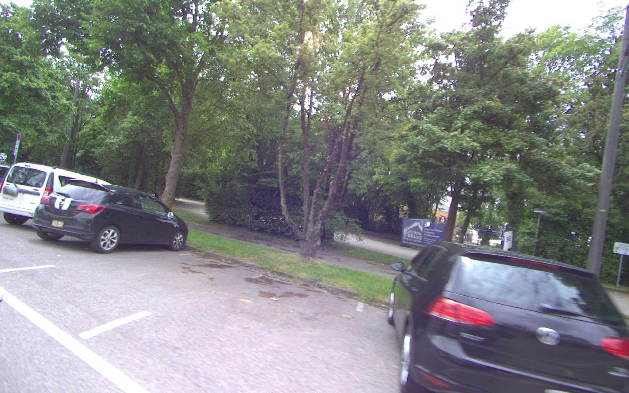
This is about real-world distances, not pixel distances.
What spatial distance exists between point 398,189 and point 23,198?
22002 millimetres

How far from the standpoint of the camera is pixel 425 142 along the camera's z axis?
10638 millimetres

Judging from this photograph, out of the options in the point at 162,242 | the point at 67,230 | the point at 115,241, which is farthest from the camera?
the point at 162,242

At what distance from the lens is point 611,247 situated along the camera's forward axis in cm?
1625

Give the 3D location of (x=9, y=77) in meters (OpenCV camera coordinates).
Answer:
(-18.35, -6.86, 20.38)

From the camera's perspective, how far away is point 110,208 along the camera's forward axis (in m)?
7.32

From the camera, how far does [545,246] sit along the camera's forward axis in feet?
59.1

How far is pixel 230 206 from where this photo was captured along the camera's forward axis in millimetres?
18248

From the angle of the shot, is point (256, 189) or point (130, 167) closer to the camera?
point (256, 189)

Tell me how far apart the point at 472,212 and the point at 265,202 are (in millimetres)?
9613

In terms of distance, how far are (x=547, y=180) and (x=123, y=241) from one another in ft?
41.9

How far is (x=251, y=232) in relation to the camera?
17.6 m

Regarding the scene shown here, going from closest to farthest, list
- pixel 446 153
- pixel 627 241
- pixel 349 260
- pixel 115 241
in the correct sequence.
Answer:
pixel 115 241 → pixel 446 153 → pixel 349 260 → pixel 627 241

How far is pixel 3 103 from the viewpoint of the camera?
68.6ft

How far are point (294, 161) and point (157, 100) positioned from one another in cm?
589

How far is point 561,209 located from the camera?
57.1ft

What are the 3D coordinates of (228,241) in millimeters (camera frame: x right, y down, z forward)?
(-3144, 1587, 12156)

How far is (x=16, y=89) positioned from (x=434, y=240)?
28002 mm

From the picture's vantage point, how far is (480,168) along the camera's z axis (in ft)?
32.5

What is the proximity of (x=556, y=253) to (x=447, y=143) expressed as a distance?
472 inches

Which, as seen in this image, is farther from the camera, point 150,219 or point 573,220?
point 573,220

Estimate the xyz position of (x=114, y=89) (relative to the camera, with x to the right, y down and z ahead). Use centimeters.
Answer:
(-880, -449, 1483)

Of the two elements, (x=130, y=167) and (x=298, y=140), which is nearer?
(x=298, y=140)
